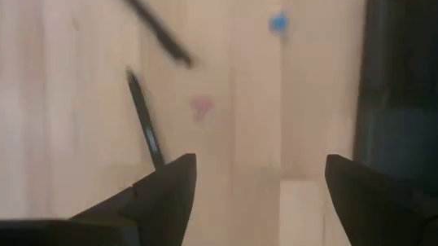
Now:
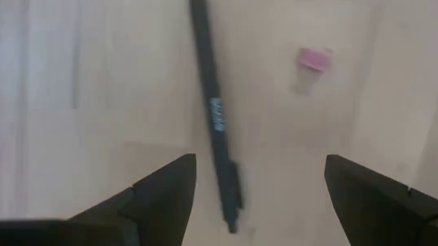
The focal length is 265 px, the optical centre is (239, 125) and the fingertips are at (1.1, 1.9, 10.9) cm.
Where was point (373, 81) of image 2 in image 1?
[239, 110]
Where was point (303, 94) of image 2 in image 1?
[201, 124]
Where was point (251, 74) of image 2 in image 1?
[169, 116]
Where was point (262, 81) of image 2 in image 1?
[176, 119]
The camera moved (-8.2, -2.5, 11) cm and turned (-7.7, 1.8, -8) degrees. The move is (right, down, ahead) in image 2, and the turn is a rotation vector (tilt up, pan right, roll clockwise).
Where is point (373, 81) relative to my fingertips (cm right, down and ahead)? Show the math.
Same point in image 1: (239, 110)
Lens distortion: small
Corrected for the turn = (239, 110) rotated by (7.7, -1.8, 8) degrees = (235, 73)
Shift in x = 235 - 373 = -138 px
Pixels from centre = 235 - 239 = -4 px
Depth = (focal length · move right - pixels from centre · move ahead) / shift = (265 · (-8.2) - (-4) · 11) / (-138) = (-2173 - (-44)) / (-138) = -2129 / (-138) = 15.4 cm
Right of the camera = (x - centre x) · depth / focal length = (373 - 239) · 15.4 / 265 = 7.8 cm
Down from the camera = (y - centre y) · depth / focal length = (81 - 125) · 15.4 / 265 = -2.6 cm
From the fingertips = (right, down, depth) - fingertips = (7.8, -2.6, 15.4) - (1.1, 1.9, 10.9) = (6.7, -4.5, 4.5) cm
If I closed now, would that point be between the fingertips? no
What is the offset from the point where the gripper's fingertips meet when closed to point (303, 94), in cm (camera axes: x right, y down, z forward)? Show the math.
Same point in image 1: (201, 124)
Lens distortion: small
Corrected for the turn = (201, 124) rotated by (7.7, -1.8, 8) degrees = (195, 82)
Shift in x = 195 - 303 = -108 px
Pixels from centre = 195 - 239 = -44 px
Depth = (focal length · move right - pixels from centre · move ahead) / shift = (265 · (-8.2) - (-44) · 11) / (-108) = (-2173 - (-484)) / (-108) = -1689 / (-108) = 15.6 cm
Right of the camera = (x - centre x) · depth / focal length = (303 - 239) · 15.6 / 265 = 3.8 cm
Down from the camera = (y - centre y) · depth / focal length = (94 - 125) · 15.6 / 265 = -1.8 cm
From the fingertips = (right, down, depth) - fingertips = (3.8, -1.8, 15.6) - (1.1, 1.9, 10.9) = (2.7, -3.7, 4.7) cm
If I closed now, would that point be between the fingertips? no
